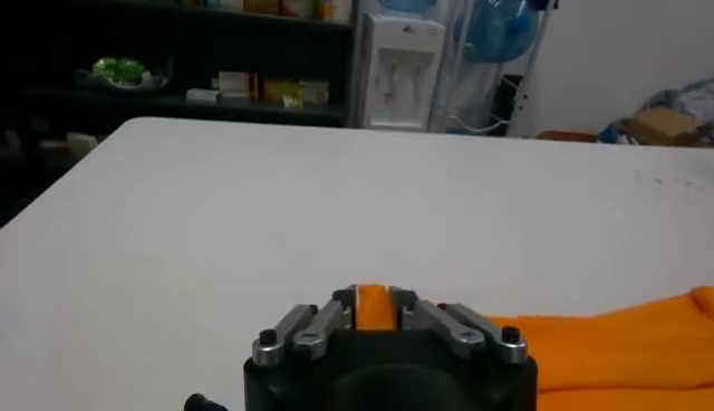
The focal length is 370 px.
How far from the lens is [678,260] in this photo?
0.413 metres

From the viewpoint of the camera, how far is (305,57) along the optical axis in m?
1.797

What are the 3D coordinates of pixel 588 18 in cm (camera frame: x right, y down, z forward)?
(116.2, -96.8, 183.3)

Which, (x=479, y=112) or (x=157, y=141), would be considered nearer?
(x=157, y=141)

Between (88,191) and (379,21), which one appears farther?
(379,21)

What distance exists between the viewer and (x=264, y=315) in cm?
29.6

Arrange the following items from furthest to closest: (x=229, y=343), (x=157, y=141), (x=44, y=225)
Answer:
1. (x=157, y=141)
2. (x=44, y=225)
3. (x=229, y=343)

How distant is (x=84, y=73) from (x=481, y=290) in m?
1.888

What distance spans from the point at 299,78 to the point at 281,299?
5.579 feet

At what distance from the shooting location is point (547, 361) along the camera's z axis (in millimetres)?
274

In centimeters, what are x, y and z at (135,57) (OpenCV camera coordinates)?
(-104.4, -72.2, 171.6)

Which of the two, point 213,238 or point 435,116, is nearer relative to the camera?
point 213,238

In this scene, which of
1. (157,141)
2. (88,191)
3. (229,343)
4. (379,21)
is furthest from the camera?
(379,21)

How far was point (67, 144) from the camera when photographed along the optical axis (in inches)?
68.18

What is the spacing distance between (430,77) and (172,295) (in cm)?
148.6

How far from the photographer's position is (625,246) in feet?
1.396

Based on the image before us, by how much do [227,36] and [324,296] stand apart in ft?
5.754

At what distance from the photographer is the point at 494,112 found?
195.4cm

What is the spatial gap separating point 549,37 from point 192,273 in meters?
2.129

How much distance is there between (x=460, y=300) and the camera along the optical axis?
1.077 ft

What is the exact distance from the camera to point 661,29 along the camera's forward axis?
6.197 ft

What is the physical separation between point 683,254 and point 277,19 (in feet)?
4.986

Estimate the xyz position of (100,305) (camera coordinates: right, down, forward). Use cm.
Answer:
(-20.2, 7.4, 28.8)
